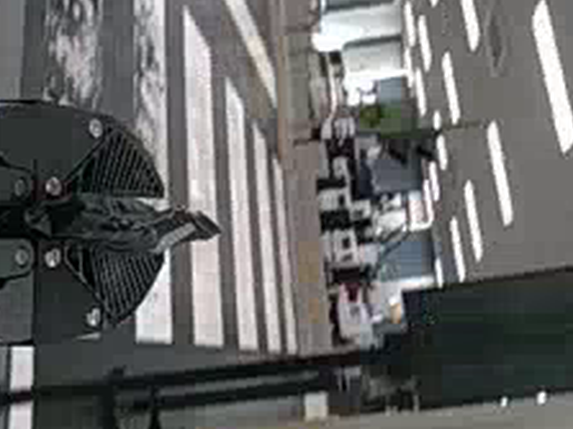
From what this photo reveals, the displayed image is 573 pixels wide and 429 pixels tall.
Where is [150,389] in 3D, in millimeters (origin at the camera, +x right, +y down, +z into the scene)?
(-369, 480, 1563)

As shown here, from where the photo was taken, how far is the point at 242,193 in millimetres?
4824

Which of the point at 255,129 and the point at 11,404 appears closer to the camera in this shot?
the point at 11,404

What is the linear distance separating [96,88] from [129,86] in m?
0.356

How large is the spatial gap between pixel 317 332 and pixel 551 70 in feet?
14.013

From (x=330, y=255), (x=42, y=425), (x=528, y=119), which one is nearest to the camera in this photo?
(x=42, y=425)

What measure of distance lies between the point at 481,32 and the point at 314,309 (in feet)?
13.394

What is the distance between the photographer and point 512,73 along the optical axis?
572.4 centimetres

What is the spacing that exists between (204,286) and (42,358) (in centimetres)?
167.7

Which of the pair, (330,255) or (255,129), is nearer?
(255,129)

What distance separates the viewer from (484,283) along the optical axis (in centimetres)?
154.6

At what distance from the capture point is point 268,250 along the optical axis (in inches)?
218.94

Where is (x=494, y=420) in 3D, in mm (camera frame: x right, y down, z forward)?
(788, 779, 2037)

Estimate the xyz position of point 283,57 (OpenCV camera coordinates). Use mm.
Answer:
(-17, -2000, 7164)

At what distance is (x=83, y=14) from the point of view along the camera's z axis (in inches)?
96.33

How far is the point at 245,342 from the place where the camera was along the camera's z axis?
14.066 ft

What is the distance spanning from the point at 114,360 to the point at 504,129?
5.428 m

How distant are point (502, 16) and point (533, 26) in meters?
1.007

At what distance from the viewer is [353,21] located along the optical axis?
8.448 m

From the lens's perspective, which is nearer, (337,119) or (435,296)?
(435,296)

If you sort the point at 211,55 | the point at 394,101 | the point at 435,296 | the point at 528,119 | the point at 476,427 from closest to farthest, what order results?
the point at 435,296 < the point at 476,427 < the point at 211,55 < the point at 528,119 < the point at 394,101

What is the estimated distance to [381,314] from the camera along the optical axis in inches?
422.02

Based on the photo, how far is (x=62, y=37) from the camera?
7.385 feet
